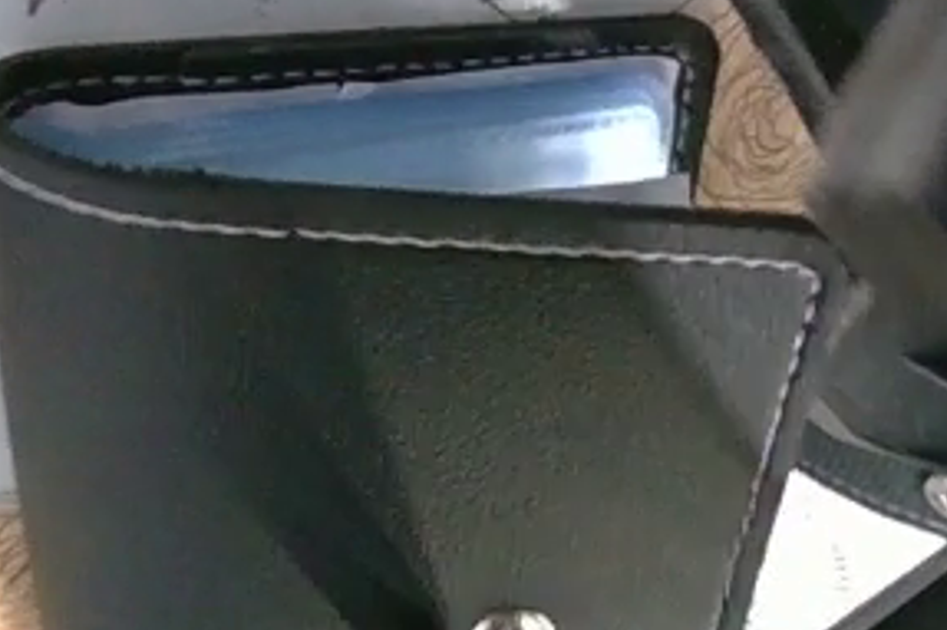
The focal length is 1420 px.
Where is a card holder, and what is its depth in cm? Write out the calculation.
Pixel: (410, 390)
Edges: (22, 497), (793, 456)
Span in the image = sqrt((793 - 22)**2 + (497 - 456)**2) = 772 px
Physical span ~ 7.9 cm
Depth = focal length * physical span / span in the image = 1420 * 7.9 / 772 = 14.5 cm
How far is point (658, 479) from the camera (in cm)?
14.4
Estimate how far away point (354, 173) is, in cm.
14.1
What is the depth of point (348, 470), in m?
0.139
